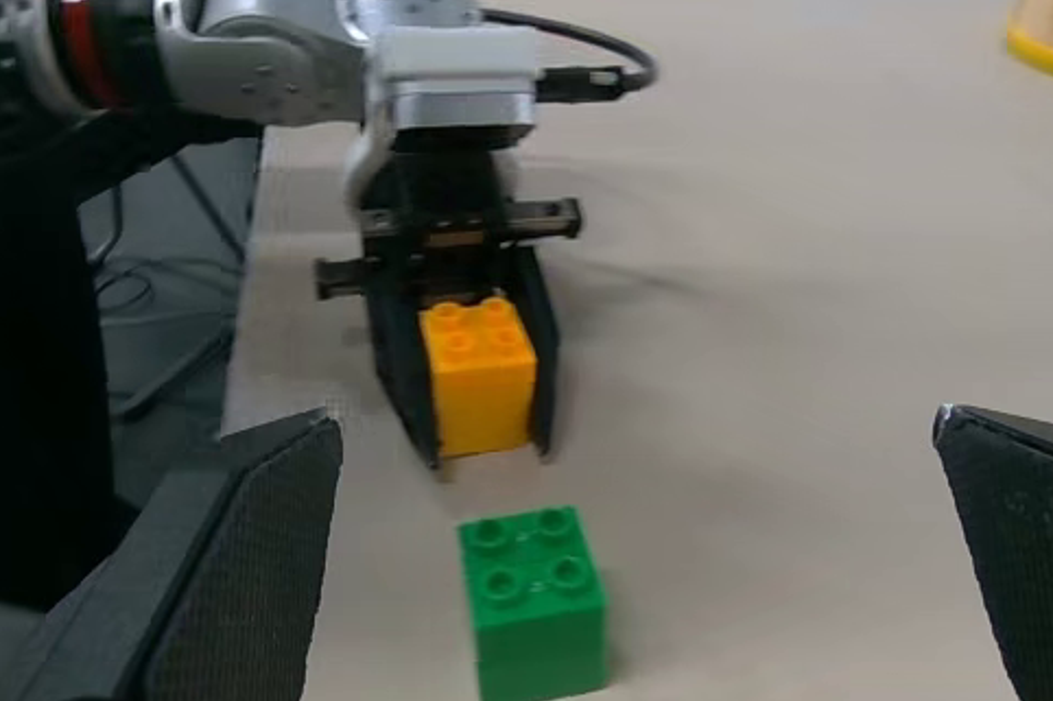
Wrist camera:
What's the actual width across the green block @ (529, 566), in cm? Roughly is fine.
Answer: 3 centimetres.
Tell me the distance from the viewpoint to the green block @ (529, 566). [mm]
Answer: 201 millimetres.
